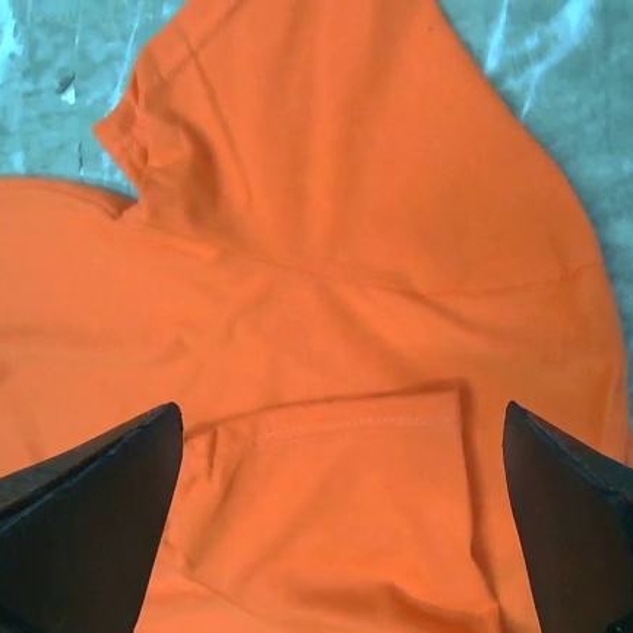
Question: How far must the jaws travel forward to reach the level of the orange cloth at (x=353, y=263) in inches? Reply in plain English.
Answer: 4 in from the fingertips.

Question: Would the tool's pointing direction hit within 1 in of the orange cloth?
Answer: Nope

